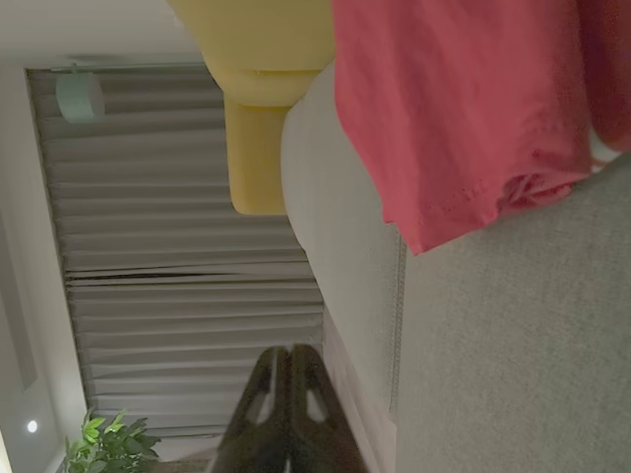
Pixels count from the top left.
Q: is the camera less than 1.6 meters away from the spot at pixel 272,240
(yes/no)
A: No
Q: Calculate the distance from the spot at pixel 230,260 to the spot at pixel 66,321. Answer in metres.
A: Somewhere around 1.39 meters.
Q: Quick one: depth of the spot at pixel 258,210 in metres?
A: The camera is 2.86 meters from the spot at pixel 258,210.
